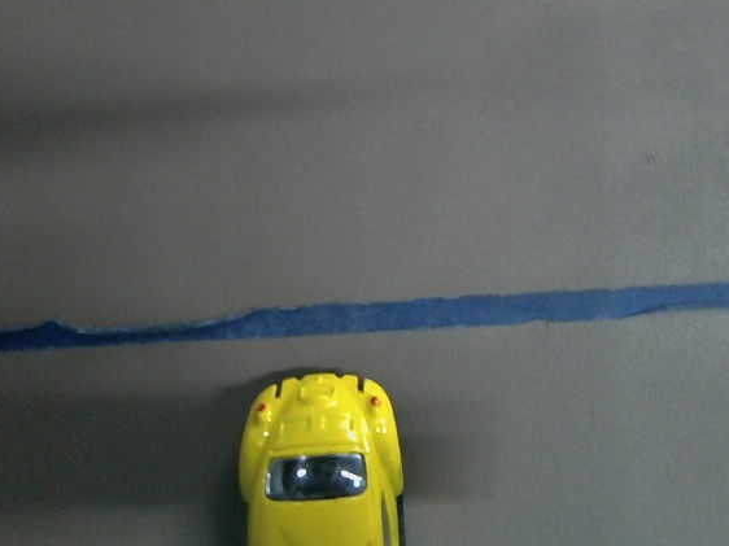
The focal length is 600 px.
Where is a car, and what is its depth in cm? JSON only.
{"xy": [322, 471], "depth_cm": 15.7}
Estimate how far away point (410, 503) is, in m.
0.19
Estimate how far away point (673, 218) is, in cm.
19.1
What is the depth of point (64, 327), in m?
0.19
